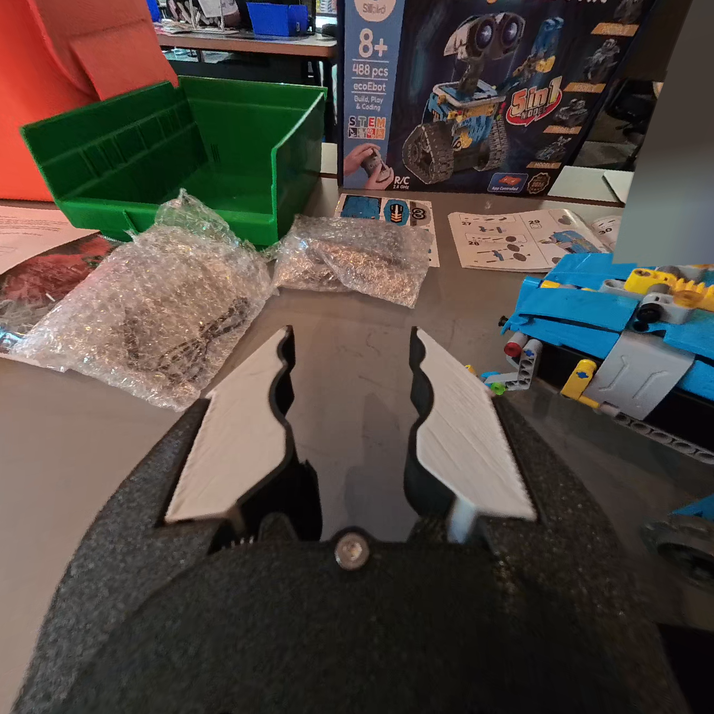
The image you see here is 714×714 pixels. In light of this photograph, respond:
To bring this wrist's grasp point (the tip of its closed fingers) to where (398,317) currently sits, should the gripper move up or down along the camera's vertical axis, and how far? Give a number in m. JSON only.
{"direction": "up", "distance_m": 0.021}

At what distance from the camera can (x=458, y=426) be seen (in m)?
0.081

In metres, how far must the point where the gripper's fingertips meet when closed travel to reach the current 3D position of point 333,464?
0.085

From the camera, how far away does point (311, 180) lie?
417 mm

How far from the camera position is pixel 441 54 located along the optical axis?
33.0 cm

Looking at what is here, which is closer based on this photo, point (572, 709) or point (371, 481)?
point (572, 709)

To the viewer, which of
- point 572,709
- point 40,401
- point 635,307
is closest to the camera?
point 572,709

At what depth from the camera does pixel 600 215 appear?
0.429 m

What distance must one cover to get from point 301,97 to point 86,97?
0.249m

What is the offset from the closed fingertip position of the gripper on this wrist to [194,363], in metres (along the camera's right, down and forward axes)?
(-0.116, 0.019, 0.062)

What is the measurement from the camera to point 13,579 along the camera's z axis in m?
0.139

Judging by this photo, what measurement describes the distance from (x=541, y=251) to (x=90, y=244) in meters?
0.472

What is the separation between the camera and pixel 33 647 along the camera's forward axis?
12.5 cm

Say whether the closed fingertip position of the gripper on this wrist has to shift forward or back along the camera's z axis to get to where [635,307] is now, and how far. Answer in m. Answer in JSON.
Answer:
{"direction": "back", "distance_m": 0.024}

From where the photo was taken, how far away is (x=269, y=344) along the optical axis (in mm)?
117

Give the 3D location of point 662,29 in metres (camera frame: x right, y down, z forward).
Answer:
(0.344, -0.367, 0.336)

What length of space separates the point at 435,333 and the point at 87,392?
0.261 m

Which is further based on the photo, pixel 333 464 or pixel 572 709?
pixel 333 464

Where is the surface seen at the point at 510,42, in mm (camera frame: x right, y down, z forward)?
(166, -340, 324)

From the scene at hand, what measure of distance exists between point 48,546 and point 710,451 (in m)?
0.311

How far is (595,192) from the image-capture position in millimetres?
485

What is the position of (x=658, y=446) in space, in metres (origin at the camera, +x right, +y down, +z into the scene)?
(0.200, 0.059, 0.199)

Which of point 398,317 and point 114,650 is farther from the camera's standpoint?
point 398,317

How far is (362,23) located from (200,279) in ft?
1.052

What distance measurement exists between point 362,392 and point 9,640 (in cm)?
19.8

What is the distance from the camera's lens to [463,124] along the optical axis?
38.4cm

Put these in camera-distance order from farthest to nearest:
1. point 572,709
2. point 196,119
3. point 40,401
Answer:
point 196,119 > point 40,401 > point 572,709
